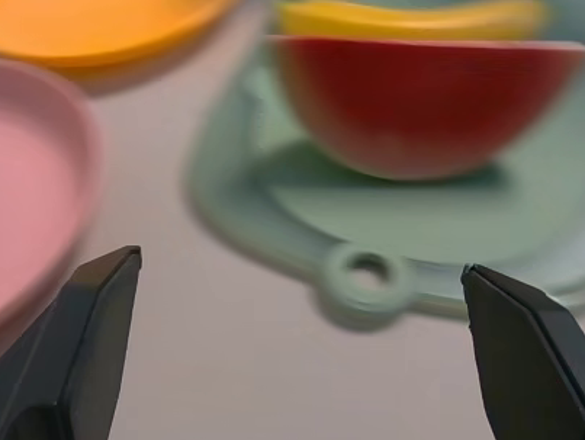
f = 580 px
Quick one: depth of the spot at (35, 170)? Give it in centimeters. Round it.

It's roughly 27 cm from the lens.

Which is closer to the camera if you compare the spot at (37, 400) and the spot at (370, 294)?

The spot at (37, 400) is in front.

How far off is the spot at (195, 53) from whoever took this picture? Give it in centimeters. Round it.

I'd say 34 cm.

